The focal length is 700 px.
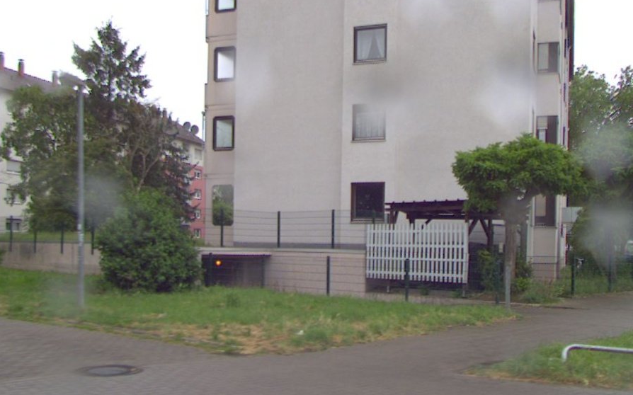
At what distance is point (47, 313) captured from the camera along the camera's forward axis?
1349cm

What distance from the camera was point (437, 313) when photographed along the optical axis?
42.3 feet

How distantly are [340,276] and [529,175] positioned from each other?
7.09 metres

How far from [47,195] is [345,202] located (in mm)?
10858

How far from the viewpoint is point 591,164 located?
2313 cm

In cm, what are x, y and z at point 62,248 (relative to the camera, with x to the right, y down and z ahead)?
(-1030, 200, 2813)

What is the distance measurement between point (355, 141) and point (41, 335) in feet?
54.1

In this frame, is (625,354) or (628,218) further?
(628,218)

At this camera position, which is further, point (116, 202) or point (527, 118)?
point (527, 118)

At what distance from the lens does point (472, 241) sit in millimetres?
19572

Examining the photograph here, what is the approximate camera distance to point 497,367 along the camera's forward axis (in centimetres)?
831

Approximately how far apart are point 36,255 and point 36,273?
566cm

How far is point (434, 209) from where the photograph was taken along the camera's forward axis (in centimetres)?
2278

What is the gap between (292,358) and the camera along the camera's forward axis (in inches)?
354

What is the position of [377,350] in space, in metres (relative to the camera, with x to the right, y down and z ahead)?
(0.84, 2.04, 9.61)

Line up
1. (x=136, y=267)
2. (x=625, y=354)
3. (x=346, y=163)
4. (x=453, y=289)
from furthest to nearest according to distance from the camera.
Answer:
1. (x=346, y=163)
2. (x=453, y=289)
3. (x=136, y=267)
4. (x=625, y=354)

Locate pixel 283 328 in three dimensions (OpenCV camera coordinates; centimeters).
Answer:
(-53, 201, 1114)

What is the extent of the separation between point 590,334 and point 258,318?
533 centimetres

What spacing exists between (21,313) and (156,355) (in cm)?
598

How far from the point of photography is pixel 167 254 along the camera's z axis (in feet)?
60.6

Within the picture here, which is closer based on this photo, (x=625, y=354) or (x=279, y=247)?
(x=625, y=354)

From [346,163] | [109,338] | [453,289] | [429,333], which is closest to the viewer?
[109,338]

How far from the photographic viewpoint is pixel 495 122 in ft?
79.8
